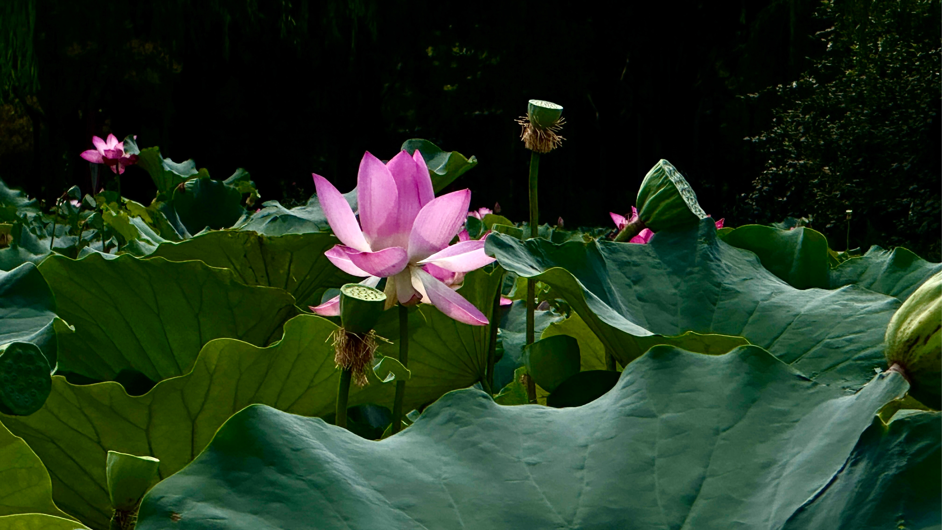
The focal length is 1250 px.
Which is closest to the camera between the thick green stem at pixel (530, 281) and the green lotus leaf at pixel (545, 459)?
green lotus leaf

What's the distance to the lotus seed pod at pixel (129, 478) from the camera position (feet)? Number only.
3.3

How far does the green seed pod on stem at pixel (355, 339) lie from the point of view of this shot (feet)? Number only.
4.0

